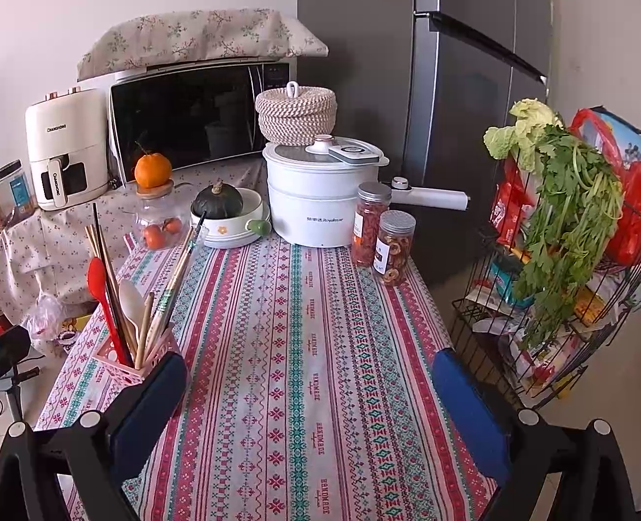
- z offset pixel (555, 177) from pixel (164, 375): 156 millimetres
- z offset pixel (153, 291) from pixel (246, 408): 159 millimetres
- z offset pixel (435, 155) from pixel (294, 372): 286 millimetres
- direct distance pixel (153, 291)–pixel (246, 408): 291 millimetres
- pixel (461, 105) camera range: 627 millimetres
- dist pixel (555, 177) to pixel (435, 155): 449 millimetres
- Euclidean distance pixel (294, 372) to pixel (164, 375): 308 millimetres
